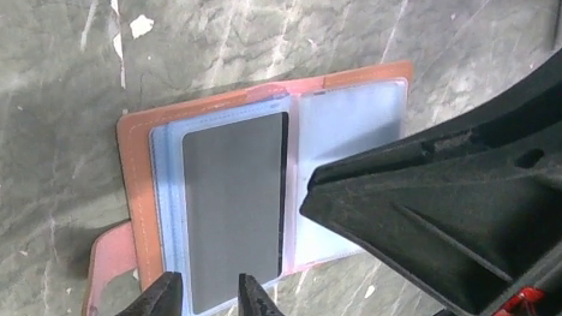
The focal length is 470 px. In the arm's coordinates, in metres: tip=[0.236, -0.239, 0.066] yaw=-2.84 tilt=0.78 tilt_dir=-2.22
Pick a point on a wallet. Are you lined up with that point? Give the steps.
Wallet: pixel (220, 166)
Where the gripper would land if lowered vertically: (143, 224)
Offset right in the image ≈ 0.038 m
Offset up in the image ≈ 0.018 m
Image right, in the arm's axes = (cos(yaw), sin(yaw)) = (cos(-2.84), sin(-2.84)) = (-0.955, -0.297)
Image up, in the arm's axes = (-sin(yaw), cos(yaw)) = (0.297, -0.955)
Move = offset right * image right + offset up * image up = 0.038 * (-0.955, -0.297) + 0.018 * (0.297, -0.955) = (-0.031, -0.028) m
New position = tip + move = (0.236, -0.239) + (-0.031, -0.028) = (0.205, -0.267) m
Length of the move = sqrt((-0.031)^2 + (-0.028)^2) = 0.042 m
Lined up (within 0.02 m)? 0.042 >= 0.02, so no
